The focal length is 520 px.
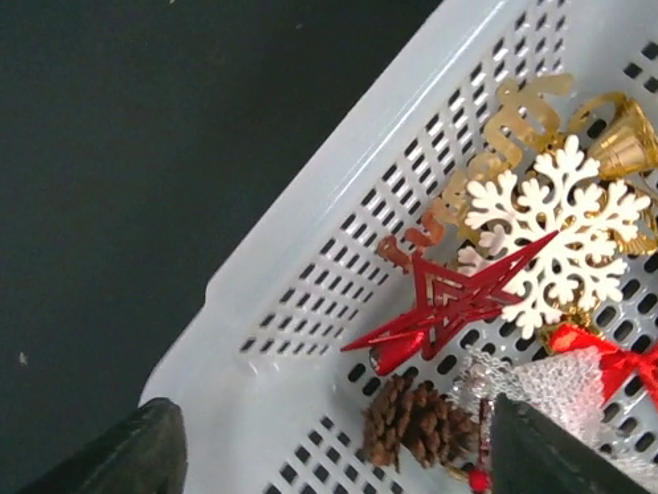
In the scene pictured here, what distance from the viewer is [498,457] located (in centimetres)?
9.4

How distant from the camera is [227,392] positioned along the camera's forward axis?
174mm

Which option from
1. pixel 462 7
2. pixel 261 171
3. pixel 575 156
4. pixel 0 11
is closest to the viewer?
pixel 462 7

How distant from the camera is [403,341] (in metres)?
0.22

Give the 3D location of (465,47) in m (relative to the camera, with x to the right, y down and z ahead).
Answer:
(0.040, -0.058, 0.150)

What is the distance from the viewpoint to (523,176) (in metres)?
0.22

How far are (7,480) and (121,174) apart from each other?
0.18 meters

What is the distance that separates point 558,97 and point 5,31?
0.969ft

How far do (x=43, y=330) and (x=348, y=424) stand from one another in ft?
0.57

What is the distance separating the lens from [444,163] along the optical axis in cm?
19.5

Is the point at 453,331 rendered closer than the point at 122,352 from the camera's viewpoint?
Yes

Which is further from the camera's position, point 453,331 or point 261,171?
point 261,171

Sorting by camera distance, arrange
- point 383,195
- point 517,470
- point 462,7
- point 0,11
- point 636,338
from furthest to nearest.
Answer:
point 0,11, point 636,338, point 383,195, point 462,7, point 517,470

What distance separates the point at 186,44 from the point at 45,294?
0.15 meters

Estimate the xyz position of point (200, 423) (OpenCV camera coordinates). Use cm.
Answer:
(-4.1, 5.6, 16.6)

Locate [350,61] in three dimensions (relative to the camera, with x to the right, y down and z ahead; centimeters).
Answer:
(1.1, -9.3, 26.2)

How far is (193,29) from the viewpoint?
0.906 ft

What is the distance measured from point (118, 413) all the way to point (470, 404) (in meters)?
0.18

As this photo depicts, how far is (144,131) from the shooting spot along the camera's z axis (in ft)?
0.91

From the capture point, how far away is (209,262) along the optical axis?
0.27m

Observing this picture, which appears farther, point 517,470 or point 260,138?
point 260,138

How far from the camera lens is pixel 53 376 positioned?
0.921ft

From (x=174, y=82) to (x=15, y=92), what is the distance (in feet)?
0.31
